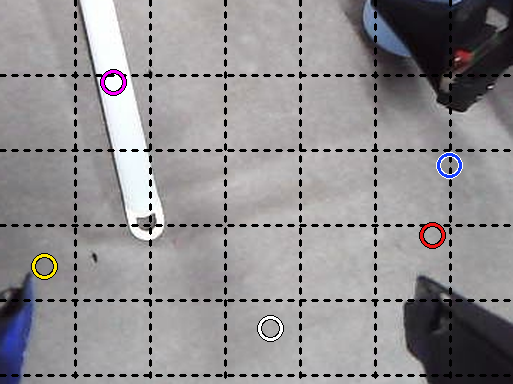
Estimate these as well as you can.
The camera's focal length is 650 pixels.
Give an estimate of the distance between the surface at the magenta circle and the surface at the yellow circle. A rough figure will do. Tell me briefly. Approximately 4 inches.
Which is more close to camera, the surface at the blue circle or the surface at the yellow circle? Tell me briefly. Looks like the surface at the yellow circle.
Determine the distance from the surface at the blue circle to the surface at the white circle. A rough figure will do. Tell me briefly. About 7 inches apart.
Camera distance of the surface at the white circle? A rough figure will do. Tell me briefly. 14 inches.
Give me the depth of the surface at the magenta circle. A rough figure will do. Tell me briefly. Maybe 14 inches.
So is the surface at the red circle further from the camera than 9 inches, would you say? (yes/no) yes
